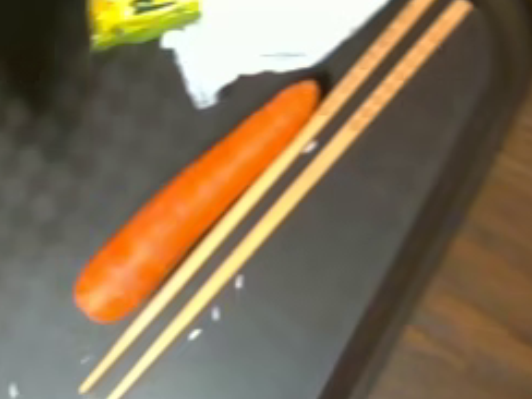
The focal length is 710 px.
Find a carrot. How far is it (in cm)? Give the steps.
Position in the image: (134, 260)
Opposite edges: (86, 311), (314, 83)
Size in pixels = √((314 − 86)² + (311 − 83)²) = 322 px
Physical size ≈ 14.0 cm
Depth = focal length × physical size / size in pixels = 710 × 14.0 / 322 = 30.9 cm
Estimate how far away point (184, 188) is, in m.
0.308
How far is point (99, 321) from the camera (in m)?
0.332
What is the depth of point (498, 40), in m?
0.298
